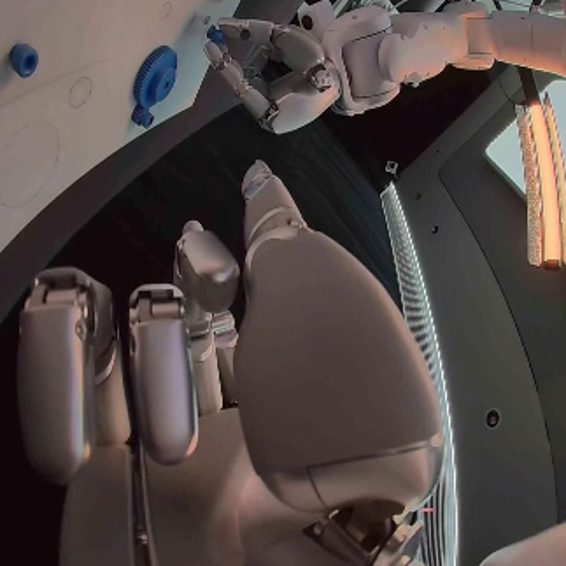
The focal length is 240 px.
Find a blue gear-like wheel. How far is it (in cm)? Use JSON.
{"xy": [156, 76], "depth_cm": 20.4}
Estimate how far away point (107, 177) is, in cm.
27.1
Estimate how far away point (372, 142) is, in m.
2.25
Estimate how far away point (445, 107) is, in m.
1.93
